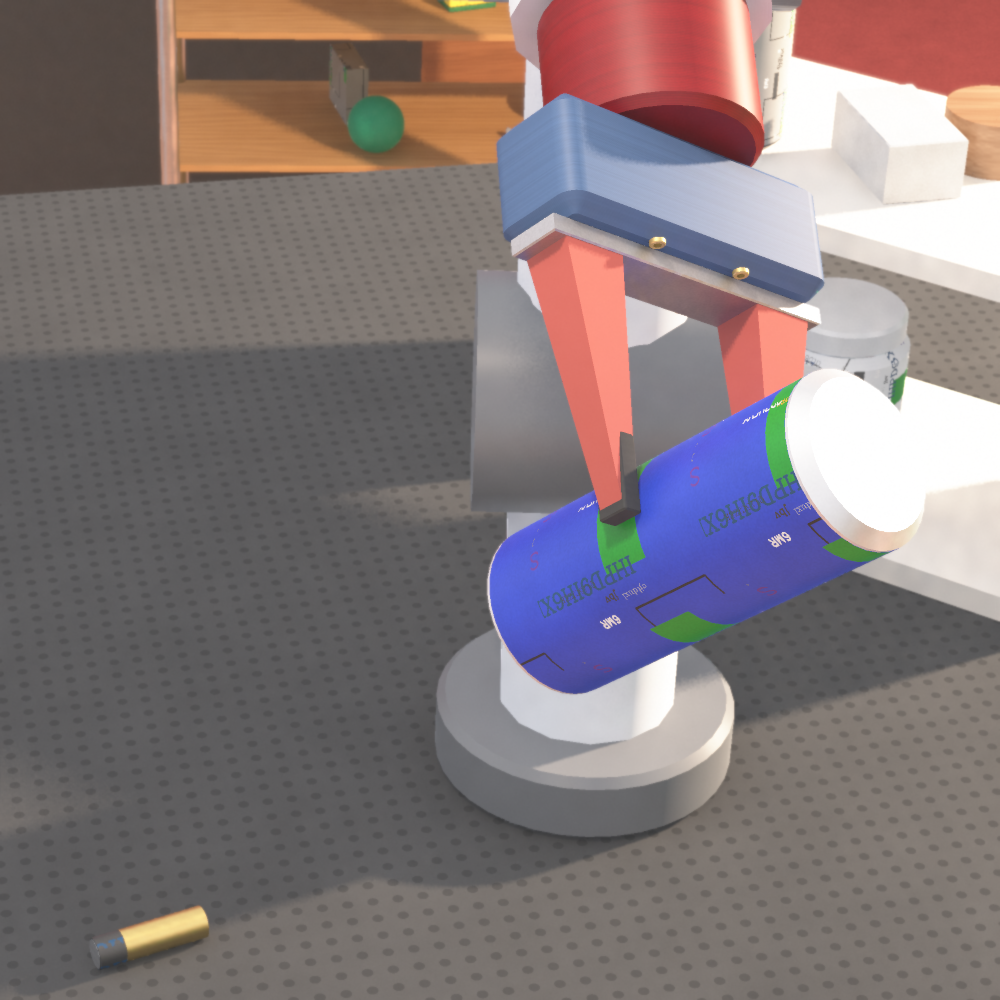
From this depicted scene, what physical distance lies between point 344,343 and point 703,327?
52.2 centimetres

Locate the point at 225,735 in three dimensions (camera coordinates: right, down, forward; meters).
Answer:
(-0.132, 0.113, 1.303)

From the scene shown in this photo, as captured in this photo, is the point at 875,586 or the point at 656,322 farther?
the point at 875,586

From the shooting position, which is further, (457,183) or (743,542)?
(457,183)

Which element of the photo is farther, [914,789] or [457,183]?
[457,183]

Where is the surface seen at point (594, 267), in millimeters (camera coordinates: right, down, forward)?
(27, -67, 776)

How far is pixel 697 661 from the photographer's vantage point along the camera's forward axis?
1309 millimetres

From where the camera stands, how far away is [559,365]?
0.77 m

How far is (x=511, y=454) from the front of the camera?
3.783 ft

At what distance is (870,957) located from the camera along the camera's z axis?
1.18m

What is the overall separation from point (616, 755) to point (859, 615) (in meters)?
0.22

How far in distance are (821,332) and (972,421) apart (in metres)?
0.19

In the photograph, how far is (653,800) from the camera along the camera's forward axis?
1238mm

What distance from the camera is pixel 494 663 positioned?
1302 mm

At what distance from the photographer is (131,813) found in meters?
1.25

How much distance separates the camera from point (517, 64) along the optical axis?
3.90m

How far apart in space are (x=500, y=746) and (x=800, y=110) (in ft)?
1.44

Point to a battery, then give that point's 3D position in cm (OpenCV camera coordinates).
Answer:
(149, 937), at (-15.0, 18.7, 115.8)
